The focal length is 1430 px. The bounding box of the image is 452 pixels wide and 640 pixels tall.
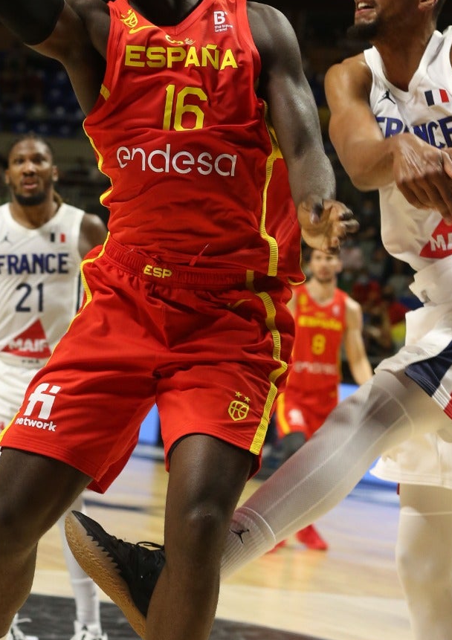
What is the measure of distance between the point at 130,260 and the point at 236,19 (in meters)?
0.73

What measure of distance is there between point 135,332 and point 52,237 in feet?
11.0

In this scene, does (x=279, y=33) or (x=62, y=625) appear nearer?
(x=279, y=33)

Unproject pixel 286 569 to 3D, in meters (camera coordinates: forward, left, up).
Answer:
(9.25, -0.38, -1.58)

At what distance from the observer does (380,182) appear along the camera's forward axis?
151 inches

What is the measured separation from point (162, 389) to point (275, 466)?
10.5 metres

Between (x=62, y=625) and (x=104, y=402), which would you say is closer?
(x=104, y=402)

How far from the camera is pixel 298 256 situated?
158 inches

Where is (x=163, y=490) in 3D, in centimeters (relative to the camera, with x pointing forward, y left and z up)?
(1255, 55, -147)

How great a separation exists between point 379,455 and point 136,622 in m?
0.88

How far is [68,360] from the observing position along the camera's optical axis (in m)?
3.74

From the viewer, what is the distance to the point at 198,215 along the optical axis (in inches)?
147

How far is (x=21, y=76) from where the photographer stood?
22954 mm

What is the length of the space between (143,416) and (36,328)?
3.19 m

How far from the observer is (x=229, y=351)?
373 cm

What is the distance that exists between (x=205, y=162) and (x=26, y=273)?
3.35 m

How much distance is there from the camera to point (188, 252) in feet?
12.3

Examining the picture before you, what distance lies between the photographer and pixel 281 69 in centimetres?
384

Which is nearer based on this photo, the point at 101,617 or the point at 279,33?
the point at 279,33

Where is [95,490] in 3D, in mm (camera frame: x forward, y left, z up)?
(3856, 349, -454)

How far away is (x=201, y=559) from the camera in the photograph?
3.50 meters
